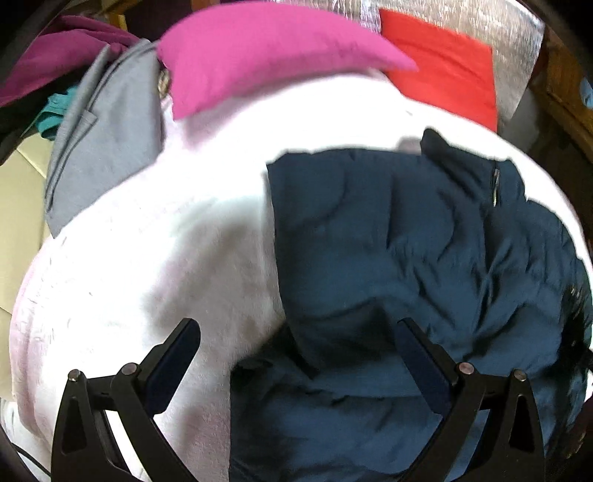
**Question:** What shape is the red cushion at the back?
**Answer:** It looks roughly rectangular.

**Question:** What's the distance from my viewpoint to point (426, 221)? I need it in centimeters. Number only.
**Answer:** 18.6

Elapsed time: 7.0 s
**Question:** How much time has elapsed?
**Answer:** 7.0 s

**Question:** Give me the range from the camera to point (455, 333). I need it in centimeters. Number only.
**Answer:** 14.7

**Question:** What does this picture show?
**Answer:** A dark blue puffy garment lies on a white cloth between two black gripper fingers, with cushions and other fabric items behind it.

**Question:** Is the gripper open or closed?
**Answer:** The gripper is open, with its fingers spread apart.

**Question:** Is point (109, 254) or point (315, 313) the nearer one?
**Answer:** point (315, 313)

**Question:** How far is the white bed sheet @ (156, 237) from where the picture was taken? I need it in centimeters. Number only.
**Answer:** 20.6

